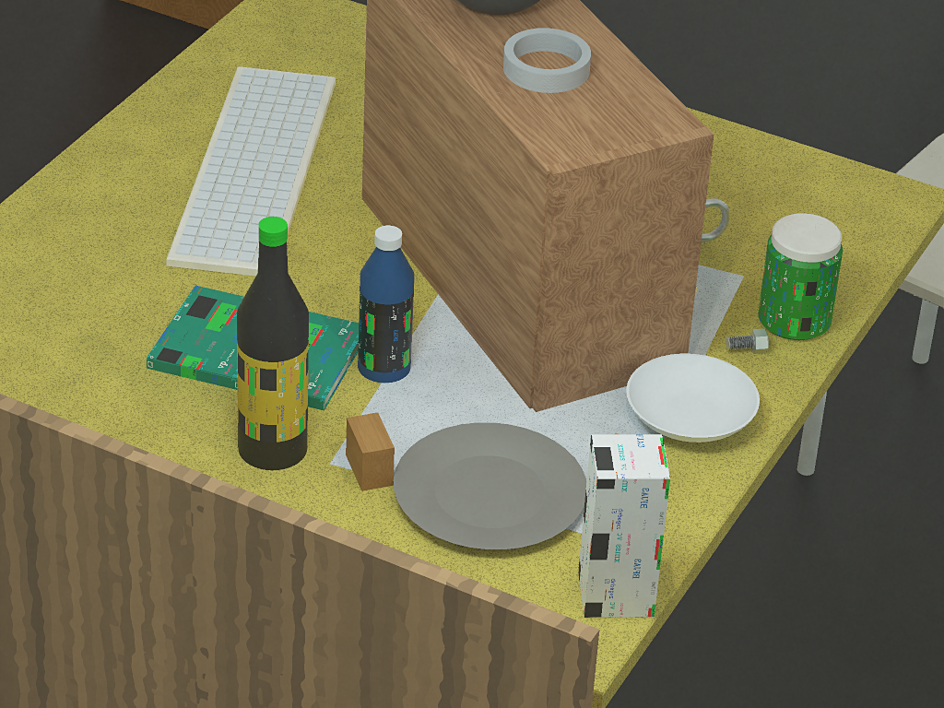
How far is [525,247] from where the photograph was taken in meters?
3.02

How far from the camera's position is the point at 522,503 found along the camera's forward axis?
2.99 meters

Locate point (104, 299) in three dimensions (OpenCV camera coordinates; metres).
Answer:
(-0.430, -0.064, 3.250)

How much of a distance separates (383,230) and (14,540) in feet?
1.72

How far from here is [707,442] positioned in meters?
3.09

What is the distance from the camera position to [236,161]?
3.46 metres

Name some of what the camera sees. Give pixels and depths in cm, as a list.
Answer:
- bowl (692,397): 314.8 cm
- box (623,525): 278.5 cm

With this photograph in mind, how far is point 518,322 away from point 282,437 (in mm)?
301

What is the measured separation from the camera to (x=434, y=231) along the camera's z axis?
3.25 metres

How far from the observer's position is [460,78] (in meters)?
3.07

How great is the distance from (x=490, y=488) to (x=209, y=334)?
40.1cm

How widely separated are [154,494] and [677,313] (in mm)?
661

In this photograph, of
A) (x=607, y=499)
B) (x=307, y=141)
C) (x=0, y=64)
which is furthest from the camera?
(x=0, y=64)

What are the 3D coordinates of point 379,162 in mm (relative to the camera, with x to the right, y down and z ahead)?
(-112, -231, 3352)

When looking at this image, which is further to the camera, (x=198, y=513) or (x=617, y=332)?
(x=617, y=332)

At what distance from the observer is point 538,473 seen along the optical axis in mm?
3030

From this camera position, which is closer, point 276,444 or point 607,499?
point 607,499

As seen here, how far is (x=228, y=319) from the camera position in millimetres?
3204
